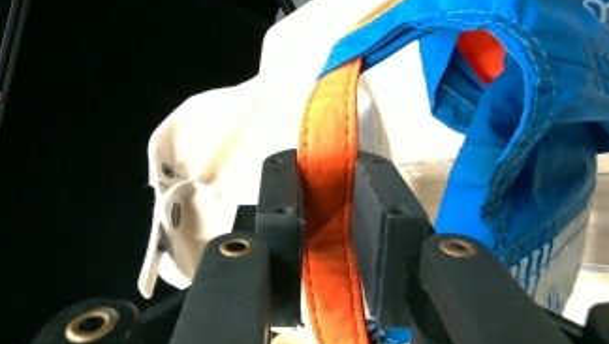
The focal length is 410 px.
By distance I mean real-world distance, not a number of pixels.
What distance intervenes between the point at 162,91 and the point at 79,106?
275 millimetres

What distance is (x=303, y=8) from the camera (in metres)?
0.621

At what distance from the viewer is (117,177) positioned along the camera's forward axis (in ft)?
4.121

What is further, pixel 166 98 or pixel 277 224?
pixel 166 98

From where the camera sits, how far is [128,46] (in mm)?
1338

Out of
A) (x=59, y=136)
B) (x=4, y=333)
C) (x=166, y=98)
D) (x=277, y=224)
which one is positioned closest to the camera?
(x=277, y=224)

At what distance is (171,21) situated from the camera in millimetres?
1463

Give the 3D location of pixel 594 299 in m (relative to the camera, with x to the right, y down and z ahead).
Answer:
(0.187, 0.082, 0.272)

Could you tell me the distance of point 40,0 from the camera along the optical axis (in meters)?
1.174

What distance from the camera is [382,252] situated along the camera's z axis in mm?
80

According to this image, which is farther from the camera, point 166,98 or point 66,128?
point 166,98

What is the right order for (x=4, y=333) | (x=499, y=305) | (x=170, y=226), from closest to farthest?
(x=499, y=305), (x=170, y=226), (x=4, y=333)

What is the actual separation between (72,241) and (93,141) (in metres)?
0.301

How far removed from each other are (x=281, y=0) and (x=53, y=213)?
128.1 cm

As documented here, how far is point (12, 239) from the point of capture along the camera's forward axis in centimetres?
106.8

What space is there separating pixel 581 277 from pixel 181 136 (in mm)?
273

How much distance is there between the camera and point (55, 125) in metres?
1.164

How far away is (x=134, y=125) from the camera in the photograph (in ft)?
4.297

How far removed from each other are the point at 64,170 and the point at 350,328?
4.159ft

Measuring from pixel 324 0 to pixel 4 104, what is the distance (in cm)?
99.2

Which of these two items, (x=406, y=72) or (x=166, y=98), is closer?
(x=406, y=72)

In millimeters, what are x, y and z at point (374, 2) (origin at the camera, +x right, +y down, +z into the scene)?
(85, -205, 490)

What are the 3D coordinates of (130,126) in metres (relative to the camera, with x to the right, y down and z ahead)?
(-0.566, -0.147, 1.303)
